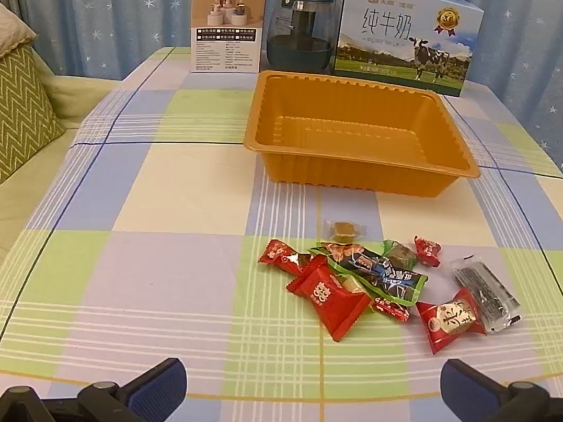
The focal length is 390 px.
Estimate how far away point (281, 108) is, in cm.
55.4
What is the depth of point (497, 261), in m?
0.42
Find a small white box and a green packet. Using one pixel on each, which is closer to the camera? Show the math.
Small white box: at (226, 6), depth ≈ 57.7 cm
Green packet: at (401, 286), depth ≈ 34.6 cm
Depths: 34.6 < 57.7
Answer: green packet
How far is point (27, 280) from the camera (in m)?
0.33
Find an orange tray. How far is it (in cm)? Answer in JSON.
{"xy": [328, 130], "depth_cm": 55.1}
